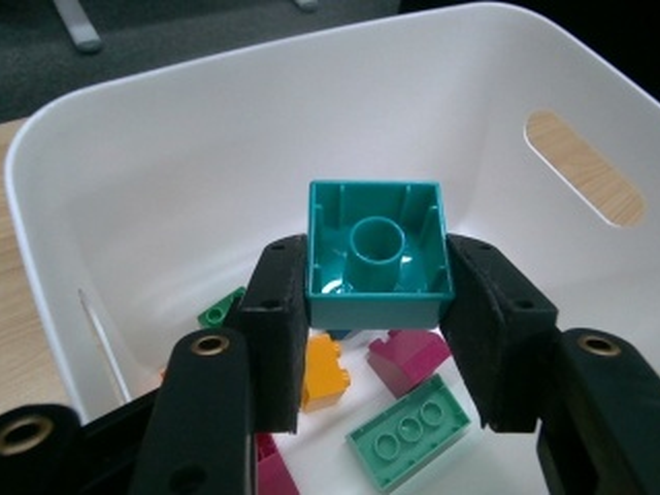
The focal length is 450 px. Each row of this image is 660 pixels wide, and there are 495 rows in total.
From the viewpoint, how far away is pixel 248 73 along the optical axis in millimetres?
187

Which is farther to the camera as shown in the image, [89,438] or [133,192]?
[133,192]

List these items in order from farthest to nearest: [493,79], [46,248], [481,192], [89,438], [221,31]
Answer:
[221,31], [481,192], [493,79], [46,248], [89,438]

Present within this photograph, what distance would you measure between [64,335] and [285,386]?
0.237ft

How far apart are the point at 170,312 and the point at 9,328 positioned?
88 mm

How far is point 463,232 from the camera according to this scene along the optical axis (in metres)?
0.33

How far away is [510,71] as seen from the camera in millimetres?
258

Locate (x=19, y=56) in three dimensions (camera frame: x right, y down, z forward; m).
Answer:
(-0.864, -0.532, 1.233)

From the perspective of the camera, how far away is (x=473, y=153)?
1.003ft

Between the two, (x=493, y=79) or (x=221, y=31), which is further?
(x=221, y=31)

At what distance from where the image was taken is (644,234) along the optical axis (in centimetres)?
23.1

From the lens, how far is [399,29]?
0.709 ft

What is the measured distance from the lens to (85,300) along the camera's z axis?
16.6 cm

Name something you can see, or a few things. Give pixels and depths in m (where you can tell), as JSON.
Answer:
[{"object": "white tub", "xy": [151, 155], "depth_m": 0.189}, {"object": "orange block", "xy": [324, 372], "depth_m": 0.220}, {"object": "light green flat block", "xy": [407, 430], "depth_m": 0.239}, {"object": "pink block", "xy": [407, 361], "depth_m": 0.237}, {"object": "teal block", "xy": [374, 252]}]

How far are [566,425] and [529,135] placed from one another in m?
0.40

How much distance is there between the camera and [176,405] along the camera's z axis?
0.06 metres

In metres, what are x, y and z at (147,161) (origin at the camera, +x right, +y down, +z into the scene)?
(-0.078, -0.036, 0.190)

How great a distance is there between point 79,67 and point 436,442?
4.623 feet
